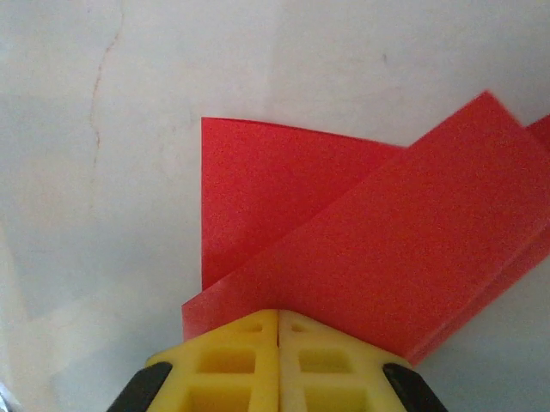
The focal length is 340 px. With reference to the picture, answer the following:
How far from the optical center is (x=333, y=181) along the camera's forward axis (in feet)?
0.24

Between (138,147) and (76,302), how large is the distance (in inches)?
4.34

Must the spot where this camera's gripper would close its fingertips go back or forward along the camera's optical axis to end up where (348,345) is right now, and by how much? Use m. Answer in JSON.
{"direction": "back", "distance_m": 0.023}

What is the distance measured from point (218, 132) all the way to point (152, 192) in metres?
0.04

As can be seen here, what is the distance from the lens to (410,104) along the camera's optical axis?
0.208 feet

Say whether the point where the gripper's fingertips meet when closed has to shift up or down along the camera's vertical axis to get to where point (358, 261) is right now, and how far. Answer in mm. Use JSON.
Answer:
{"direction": "up", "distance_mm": 22}

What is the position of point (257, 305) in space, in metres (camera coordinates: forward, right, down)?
(0.090, -0.004, 0.027)

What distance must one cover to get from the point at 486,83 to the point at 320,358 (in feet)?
0.20

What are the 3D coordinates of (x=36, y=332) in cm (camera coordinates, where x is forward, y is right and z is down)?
(22.8, -16.1, 8.6)

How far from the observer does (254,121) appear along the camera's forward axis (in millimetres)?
84

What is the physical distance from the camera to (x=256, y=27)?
0.08m

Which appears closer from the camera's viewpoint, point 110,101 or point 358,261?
point 358,261

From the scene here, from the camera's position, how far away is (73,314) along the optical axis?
0.18m

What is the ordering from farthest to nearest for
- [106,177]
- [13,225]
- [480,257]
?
[13,225] > [106,177] > [480,257]

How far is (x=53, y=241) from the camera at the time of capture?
173 mm

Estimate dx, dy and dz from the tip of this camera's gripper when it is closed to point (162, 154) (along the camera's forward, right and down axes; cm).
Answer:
(1.3, -3.6, -5.0)

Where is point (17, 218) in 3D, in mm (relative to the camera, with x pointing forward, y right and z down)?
(195, -149, 7)

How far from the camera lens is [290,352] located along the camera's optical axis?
68mm

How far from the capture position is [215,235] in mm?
97

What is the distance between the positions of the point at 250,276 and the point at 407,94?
0.186 feet

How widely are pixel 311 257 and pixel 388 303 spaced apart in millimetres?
19

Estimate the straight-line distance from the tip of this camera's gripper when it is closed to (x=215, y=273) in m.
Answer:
0.02

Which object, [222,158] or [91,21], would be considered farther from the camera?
[91,21]

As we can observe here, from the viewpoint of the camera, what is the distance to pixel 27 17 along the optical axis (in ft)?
0.44

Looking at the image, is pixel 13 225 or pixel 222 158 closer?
pixel 222 158

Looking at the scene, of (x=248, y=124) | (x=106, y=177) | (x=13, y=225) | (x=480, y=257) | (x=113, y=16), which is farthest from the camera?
(x=13, y=225)
